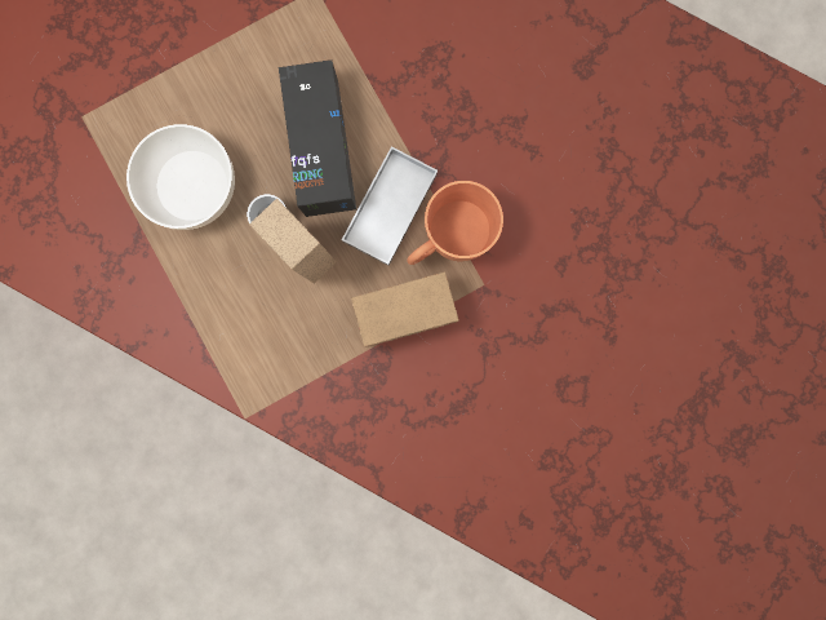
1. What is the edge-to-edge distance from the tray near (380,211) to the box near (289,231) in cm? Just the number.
2.2
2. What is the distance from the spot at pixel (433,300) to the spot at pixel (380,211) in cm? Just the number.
14.2
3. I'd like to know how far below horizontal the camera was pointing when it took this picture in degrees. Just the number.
87
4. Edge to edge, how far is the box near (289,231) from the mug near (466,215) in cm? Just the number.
8.5
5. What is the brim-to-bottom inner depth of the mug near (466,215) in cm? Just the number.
6.7
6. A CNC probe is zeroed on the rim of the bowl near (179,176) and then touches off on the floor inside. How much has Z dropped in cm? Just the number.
4.5
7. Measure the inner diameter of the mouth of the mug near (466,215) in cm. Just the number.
8.1
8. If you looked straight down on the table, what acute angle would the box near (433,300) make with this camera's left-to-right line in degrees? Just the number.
16
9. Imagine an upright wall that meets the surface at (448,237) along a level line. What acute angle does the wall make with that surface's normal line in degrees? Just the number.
0
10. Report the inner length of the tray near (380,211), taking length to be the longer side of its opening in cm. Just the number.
12.3
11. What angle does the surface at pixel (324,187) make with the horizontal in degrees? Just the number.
0
